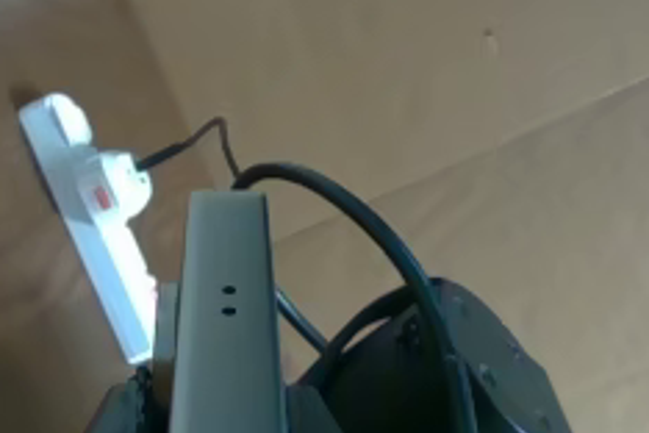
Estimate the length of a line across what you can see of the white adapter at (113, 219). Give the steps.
Real size ≈ 5.8 cm
Opposite edges: (73, 238), (146, 205)
Size in the image = √((146 − 73)² + (238 − 205)²) = 80 px
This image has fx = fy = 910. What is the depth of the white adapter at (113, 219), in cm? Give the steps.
Distance = focal length × real size / size in the image = 910 × 5.8 / 80 = 66.0 cm
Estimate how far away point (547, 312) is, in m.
0.989
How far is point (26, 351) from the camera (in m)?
0.534
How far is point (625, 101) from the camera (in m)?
0.966
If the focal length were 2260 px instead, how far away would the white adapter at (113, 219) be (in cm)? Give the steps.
Distance = focal length × real size / size in the image = 2260 × 5.8 / 80 = 163.8 cm
